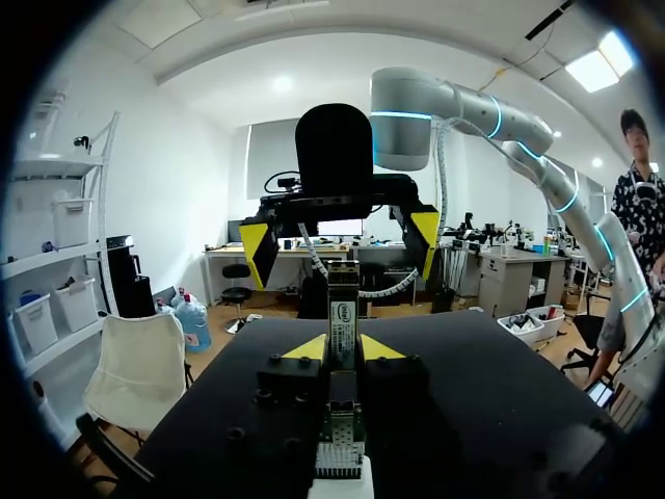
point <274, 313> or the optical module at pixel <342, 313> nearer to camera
The optical module at pixel <342, 313>.
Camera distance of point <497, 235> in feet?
Approx. 5.7ft.
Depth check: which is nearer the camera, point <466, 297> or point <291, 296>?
Point <466, 297>.
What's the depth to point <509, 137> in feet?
Approx. 0.9ft.
